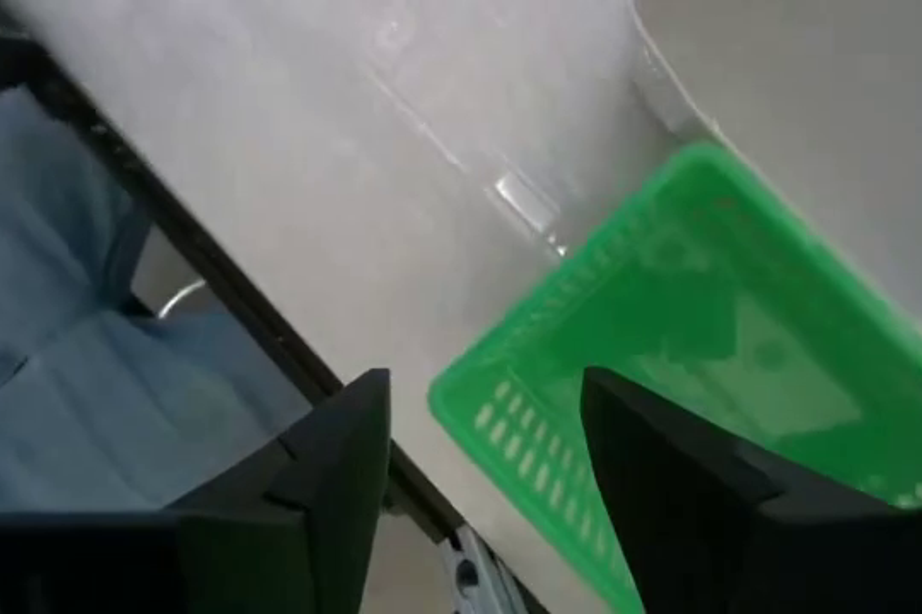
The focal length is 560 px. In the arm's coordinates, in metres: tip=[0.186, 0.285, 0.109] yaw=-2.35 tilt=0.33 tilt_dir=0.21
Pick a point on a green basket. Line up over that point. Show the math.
Green basket: pixel (707, 357)
Spot straight below the gripper: (558, 309)
Error right in the image ≈ 0.056 m
Error up in the image ≈ -0.017 m
Image right, in the arm's axes = (cos(yaw), sin(yaw)) = (cos(-2.35), sin(-2.35)) = (-0.703, -0.711)
Image up, in the arm's axes = (-sin(yaw), cos(yaw)) = (0.711, -0.703)
Move = error right * image right + error up * image up = 0.056 * (-0.703, -0.711) + (-0.017) * (0.711, -0.703) = (-0.051, -0.028) m
Goal = tip + move = (0.186, 0.285) + (-0.051, -0.028) = (0.135, 0.257) m
Length of the move = sqrt((-0.051)^2 + (-0.028)^2) = 0.058 m
Lined up already (within 0.02 m)? 0.058 >= 0.02, so no
